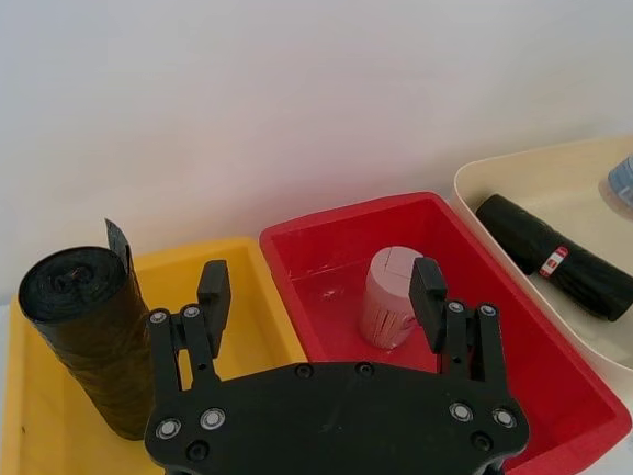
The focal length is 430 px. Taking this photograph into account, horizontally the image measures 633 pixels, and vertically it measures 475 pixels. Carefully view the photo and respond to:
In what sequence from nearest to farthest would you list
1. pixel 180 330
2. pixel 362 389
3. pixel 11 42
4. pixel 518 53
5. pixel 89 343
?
pixel 362 389
pixel 180 330
pixel 89 343
pixel 11 42
pixel 518 53

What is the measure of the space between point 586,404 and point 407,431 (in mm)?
277

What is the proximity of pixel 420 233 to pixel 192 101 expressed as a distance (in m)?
0.260

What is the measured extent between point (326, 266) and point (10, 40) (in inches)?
12.12

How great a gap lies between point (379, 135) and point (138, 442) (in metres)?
0.338

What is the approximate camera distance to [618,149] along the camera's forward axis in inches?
21.06

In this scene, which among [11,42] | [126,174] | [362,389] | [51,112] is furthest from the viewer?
[126,174]

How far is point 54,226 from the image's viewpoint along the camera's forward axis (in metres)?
0.362

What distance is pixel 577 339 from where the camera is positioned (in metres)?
0.311

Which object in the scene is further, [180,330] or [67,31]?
[67,31]

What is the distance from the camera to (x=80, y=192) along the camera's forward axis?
0.350m

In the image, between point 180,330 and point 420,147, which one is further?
point 420,147

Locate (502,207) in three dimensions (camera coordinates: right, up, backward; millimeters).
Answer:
(208, 33, -479)

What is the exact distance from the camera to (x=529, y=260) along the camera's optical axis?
457mm

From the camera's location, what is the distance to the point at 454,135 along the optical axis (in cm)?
46.9

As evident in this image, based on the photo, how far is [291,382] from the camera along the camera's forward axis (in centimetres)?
11.3

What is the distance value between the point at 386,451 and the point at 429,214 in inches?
14.32

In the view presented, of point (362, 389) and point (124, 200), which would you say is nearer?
point (362, 389)

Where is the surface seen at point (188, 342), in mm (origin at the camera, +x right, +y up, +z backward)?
(-42, -34, -140)

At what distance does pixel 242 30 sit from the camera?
31.0cm

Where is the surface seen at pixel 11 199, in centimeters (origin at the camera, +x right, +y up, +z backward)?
(-23.7, 3.0, -33.2)

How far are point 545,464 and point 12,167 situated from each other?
41.8cm

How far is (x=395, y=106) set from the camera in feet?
1.350
